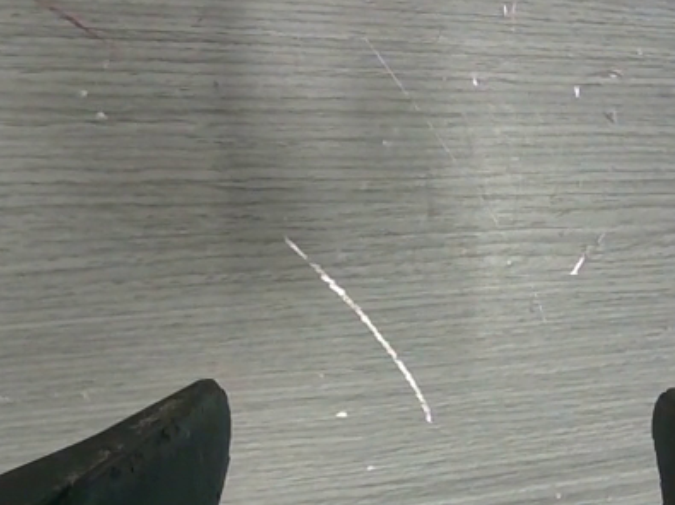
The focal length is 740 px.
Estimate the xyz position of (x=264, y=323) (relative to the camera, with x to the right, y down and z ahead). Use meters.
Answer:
(-0.021, 0.022, 0.229)

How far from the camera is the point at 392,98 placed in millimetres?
220

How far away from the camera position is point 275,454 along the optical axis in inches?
9.46

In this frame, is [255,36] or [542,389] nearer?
[255,36]

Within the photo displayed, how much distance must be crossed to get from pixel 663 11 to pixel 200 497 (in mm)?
202

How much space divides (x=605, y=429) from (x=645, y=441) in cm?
2.0

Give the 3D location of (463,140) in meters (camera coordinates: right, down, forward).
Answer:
(0.039, -0.034, 0.227)

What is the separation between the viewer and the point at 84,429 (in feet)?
0.745

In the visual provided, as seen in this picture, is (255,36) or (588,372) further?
(588,372)

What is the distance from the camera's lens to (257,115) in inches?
8.47

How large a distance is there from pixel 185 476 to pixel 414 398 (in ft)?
0.444

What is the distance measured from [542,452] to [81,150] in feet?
0.591

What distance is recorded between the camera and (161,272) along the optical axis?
221 mm

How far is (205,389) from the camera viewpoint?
137 millimetres

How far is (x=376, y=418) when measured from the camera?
24.3 centimetres

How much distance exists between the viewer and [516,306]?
243mm

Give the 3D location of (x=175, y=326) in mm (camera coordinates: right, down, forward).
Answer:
(-46, 22, 225)

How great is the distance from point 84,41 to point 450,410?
15.4 cm

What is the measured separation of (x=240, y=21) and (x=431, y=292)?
0.097 metres

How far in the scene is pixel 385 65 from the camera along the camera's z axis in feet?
0.716
